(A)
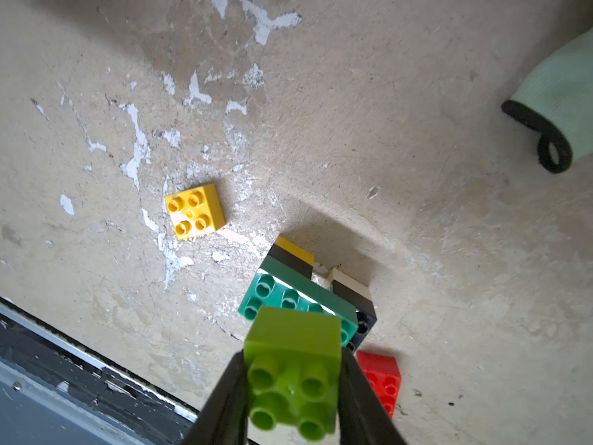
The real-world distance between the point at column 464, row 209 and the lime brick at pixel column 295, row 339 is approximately 15 cm.
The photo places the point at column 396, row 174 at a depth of 18 cm.
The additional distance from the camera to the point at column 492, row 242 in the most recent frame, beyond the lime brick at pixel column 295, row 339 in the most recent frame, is 9 cm.
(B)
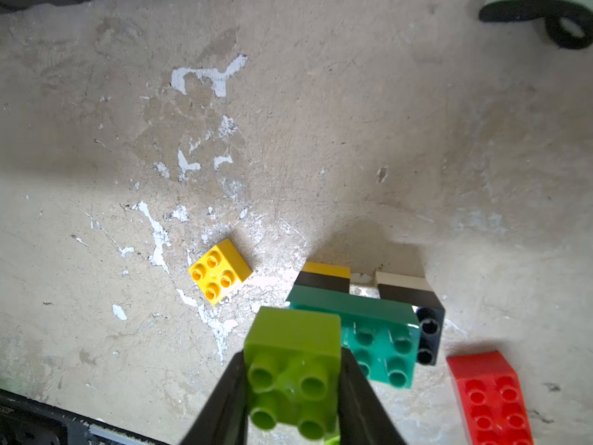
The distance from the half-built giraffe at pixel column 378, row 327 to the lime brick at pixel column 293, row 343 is 5 cm.
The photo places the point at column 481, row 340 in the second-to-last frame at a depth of 20 cm.
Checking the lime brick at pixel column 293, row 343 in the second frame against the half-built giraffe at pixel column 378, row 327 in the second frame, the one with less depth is the lime brick.
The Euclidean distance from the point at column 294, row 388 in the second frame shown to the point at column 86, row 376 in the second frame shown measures 30 cm.
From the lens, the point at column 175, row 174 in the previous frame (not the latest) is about 19 cm away.
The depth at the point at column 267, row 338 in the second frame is 9 cm.
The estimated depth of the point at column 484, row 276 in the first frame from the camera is 18 cm.
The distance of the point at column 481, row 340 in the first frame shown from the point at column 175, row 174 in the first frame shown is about 26 cm.
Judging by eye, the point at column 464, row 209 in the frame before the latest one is 18 cm from the camera.
